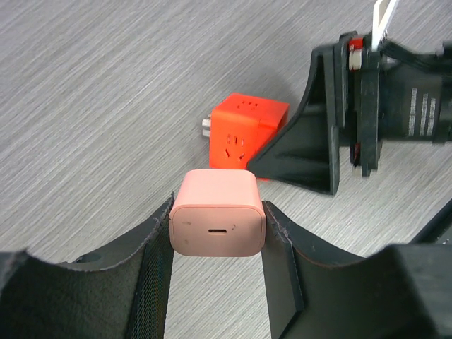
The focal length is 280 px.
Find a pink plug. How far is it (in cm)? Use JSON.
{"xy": [217, 222], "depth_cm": 12.0}
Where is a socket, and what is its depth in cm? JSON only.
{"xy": [247, 131], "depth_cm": 23.5}
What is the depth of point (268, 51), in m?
0.325
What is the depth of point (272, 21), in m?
0.329
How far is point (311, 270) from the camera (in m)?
0.065
